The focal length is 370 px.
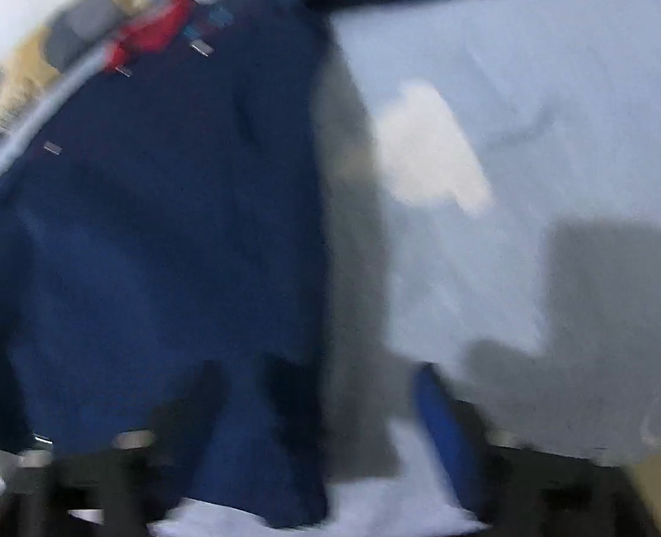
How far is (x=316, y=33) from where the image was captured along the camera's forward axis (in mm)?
234

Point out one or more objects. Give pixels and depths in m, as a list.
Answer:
- jacket (142,222): 0.206 m

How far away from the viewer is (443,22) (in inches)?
8.84

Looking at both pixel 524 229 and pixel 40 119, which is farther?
pixel 40 119

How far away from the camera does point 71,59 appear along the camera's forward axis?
1.731 ft

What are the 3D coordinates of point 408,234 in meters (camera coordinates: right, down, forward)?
(0.036, -0.016, 0.167)

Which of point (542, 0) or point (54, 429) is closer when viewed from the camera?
point (54, 429)

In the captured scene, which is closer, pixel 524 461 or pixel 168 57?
pixel 524 461

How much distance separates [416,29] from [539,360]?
240 mm

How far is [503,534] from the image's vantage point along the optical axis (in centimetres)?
4.8

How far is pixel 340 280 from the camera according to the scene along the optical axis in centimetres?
16.8

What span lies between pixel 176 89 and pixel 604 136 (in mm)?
324

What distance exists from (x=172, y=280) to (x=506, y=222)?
0.169 meters

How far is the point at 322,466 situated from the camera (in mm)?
134

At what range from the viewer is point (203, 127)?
231 mm

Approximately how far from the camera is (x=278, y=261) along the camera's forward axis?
166 mm

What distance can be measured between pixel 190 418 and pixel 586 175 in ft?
0.657

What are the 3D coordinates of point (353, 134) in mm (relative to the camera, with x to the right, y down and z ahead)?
(14, -77, 199)
